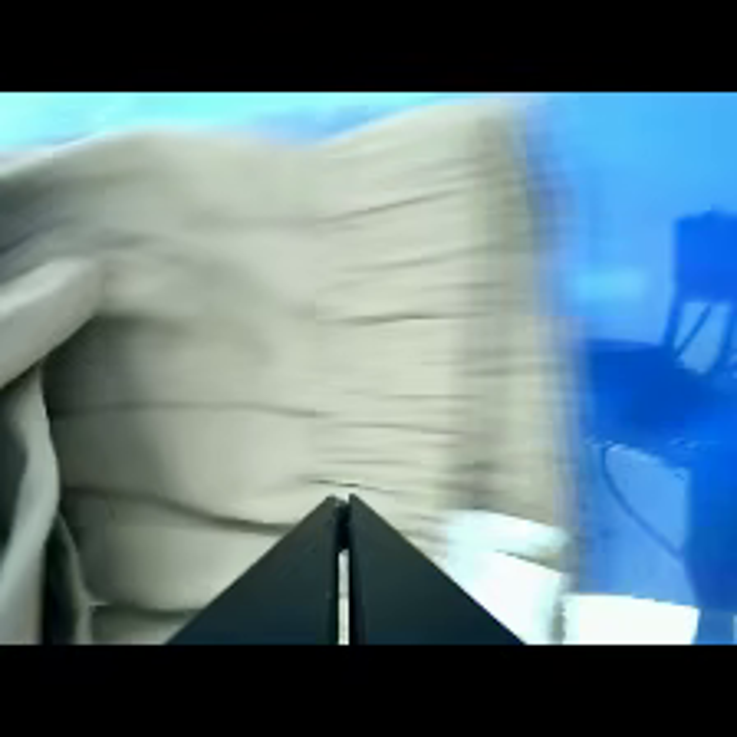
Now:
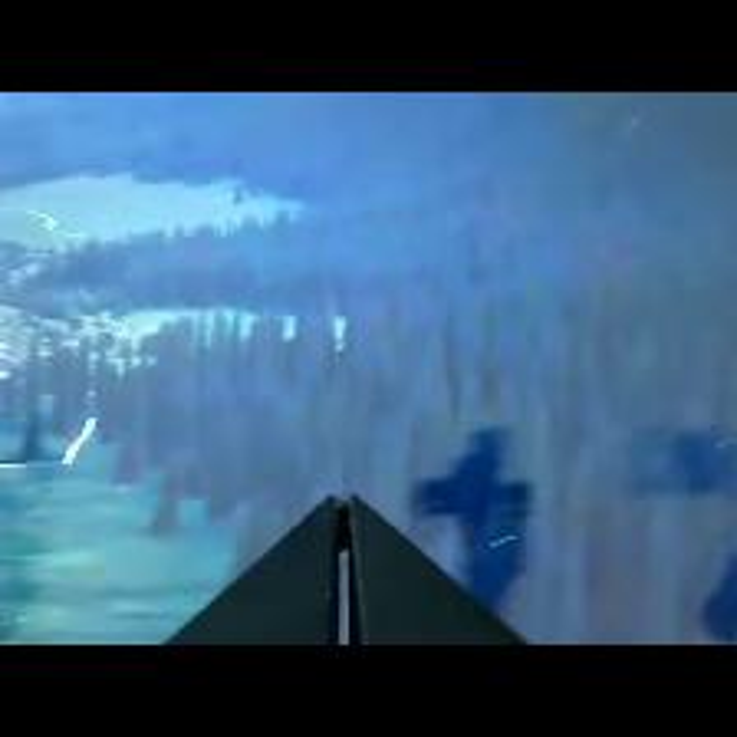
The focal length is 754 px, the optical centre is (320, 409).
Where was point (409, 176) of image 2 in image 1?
out of view
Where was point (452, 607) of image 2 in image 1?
on the gripper
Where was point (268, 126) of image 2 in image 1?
out of view
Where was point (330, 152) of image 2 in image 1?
out of view
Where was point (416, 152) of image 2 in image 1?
out of view
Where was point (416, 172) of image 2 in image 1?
out of view
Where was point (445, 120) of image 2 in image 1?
out of view
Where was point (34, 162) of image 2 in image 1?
out of view
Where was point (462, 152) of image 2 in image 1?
out of view
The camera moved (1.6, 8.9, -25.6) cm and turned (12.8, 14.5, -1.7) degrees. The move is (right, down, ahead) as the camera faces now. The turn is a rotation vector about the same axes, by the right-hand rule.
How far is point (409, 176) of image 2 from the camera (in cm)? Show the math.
In image 1: out of view, so can't triangulate
Depth by eye ≈ 48.7 cm
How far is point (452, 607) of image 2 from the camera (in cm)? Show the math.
In image 1: it moves with the camera, so can't triangulate
Depth by eye ≈ 11.3 cm
